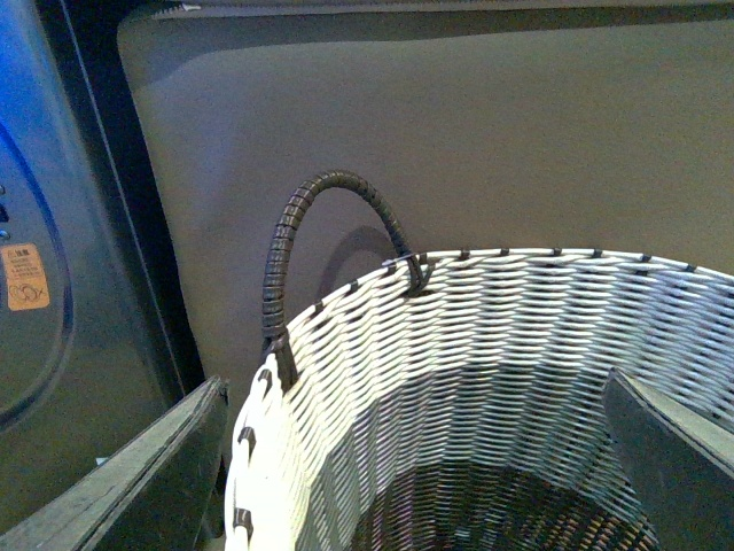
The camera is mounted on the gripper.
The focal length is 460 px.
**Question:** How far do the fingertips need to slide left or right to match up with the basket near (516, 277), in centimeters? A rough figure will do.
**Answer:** Just about 11 centimeters right.

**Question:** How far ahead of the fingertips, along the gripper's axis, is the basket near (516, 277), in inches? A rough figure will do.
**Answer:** 10 inches.

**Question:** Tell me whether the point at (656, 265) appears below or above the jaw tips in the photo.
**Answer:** The point at (656, 265) appears above the jaw tips in the photo.

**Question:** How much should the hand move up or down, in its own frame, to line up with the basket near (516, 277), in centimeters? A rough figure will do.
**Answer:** It's 11 centimeters down.

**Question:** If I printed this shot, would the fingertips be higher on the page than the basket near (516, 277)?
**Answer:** No.

